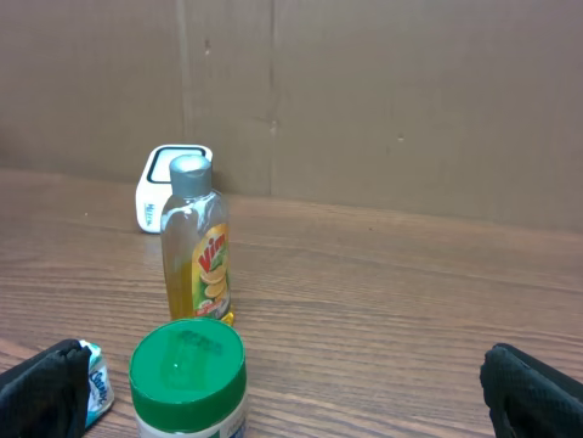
Lateral shift needed to align the end effector with the bottle at 194,214?
Answer:
My estimate is 3.1 inches left.
tcp to the green-lidded jar along the approach axis, how far
Answer:
3.6 inches along the approach axis.
How far should the end effector advance along its axis to be level with the bottle at 194,214?
Answer:
The bottle at 194,214 is 7.9 inches ahead.
Before grasping the green-lidded jar, does the gripper need to go left?
Answer:
yes
